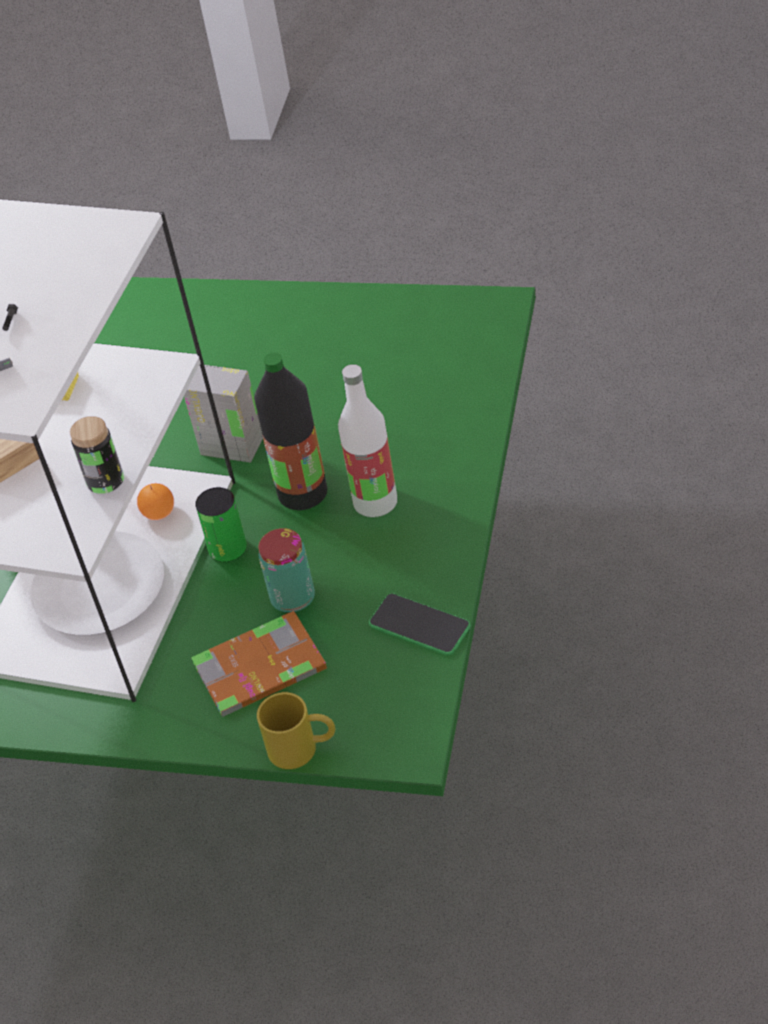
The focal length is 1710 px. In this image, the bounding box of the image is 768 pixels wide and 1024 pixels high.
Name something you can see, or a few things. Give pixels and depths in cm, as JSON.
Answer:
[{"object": "book", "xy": [258, 663], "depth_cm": 270.7}]

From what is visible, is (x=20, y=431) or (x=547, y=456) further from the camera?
(x=547, y=456)

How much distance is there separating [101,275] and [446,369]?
2.745ft

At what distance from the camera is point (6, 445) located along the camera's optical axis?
8.637ft

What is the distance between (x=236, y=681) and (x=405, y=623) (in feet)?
0.930

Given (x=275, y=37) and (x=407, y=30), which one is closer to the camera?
(x=275, y=37)

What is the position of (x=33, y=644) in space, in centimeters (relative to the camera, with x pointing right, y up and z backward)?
(-57.0, -21.6, -278.9)

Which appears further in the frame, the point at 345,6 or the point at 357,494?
the point at 345,6

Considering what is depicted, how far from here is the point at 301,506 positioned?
2934mm

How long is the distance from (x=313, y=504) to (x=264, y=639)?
11.94 inches

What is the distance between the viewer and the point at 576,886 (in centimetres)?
313.2

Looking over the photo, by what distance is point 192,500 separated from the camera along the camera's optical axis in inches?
116.89

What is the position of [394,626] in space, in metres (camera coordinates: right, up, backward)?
(0.017, -0.182, -2.732)

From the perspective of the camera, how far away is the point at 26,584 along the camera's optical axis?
288.2cm

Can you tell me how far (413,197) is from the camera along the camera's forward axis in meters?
4.597

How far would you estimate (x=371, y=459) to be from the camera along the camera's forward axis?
2811 mm

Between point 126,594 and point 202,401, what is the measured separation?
366mm

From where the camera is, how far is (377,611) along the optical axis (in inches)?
108.55
